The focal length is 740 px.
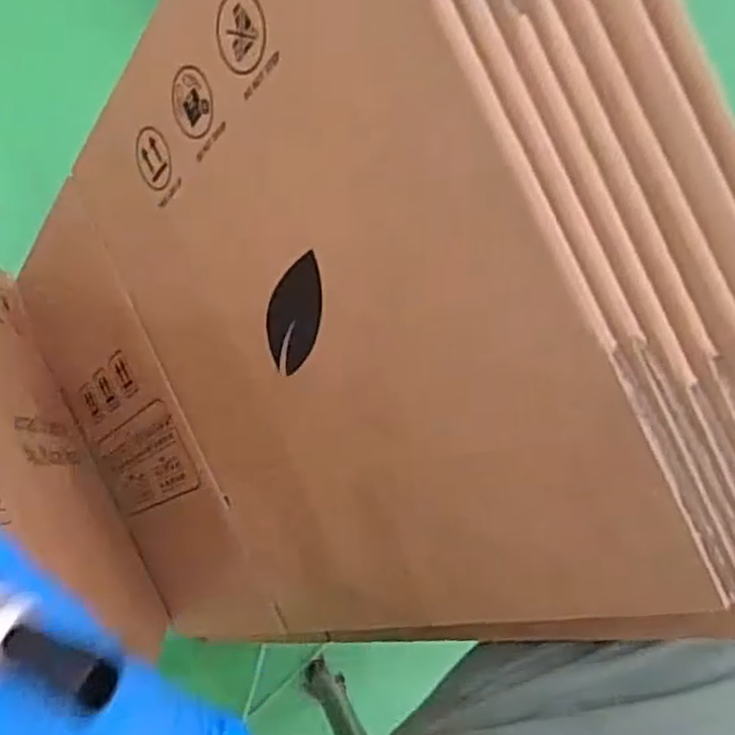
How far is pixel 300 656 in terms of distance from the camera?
834 mm

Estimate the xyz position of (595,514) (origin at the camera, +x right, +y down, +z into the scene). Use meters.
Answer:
(0.106, 0.073, 0.369)

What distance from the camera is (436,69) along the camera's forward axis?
1.162ft

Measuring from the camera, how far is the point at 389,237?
401mm

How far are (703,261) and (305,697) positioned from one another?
63.8cm

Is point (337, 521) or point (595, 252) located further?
point (337, 521)

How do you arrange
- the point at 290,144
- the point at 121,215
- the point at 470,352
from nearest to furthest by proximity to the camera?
the point at 470,352 < the point at 290,144 < the point at 121,215

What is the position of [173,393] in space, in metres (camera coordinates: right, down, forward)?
(-0.165, 0.024, 0.608)

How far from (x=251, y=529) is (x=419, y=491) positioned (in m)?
0.207

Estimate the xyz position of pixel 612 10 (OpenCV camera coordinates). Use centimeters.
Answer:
(10.7, -15.9, 37.4)

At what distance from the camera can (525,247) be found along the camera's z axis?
35.2 cm

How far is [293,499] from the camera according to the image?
541 millimetres

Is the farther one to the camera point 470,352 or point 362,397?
point 362,397

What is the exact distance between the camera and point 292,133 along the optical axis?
0.429 meters

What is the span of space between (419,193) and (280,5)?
0.425ft

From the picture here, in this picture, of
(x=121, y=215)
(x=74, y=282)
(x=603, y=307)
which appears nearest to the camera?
(x=603, y=307)

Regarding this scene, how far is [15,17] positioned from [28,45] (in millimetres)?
30

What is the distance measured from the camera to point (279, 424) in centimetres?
52.2

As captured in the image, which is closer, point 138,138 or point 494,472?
point 494,472

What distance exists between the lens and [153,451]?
2.188ft

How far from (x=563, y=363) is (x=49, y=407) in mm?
580

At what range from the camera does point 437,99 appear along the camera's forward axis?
1.177ft

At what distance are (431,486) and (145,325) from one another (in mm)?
292
